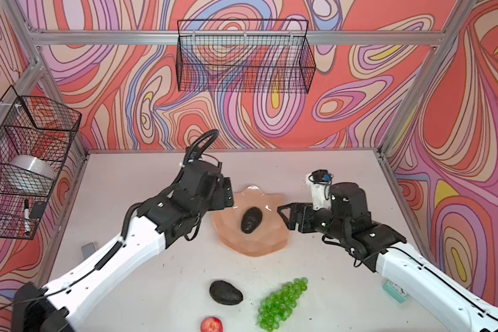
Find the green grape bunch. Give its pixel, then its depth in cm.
(274, 310), 81.3 cm
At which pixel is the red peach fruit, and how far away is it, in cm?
(211, 327), 78.2 cm
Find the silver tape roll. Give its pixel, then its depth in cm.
(30, 162), 75.7 cm
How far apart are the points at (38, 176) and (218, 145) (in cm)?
69.7
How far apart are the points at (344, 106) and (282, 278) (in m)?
0.660
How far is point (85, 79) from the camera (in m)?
1.033
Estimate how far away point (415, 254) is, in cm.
54.0
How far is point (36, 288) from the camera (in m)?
0.431
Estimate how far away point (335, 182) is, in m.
1.149
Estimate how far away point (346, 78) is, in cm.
104.9
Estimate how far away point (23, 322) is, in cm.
41.8
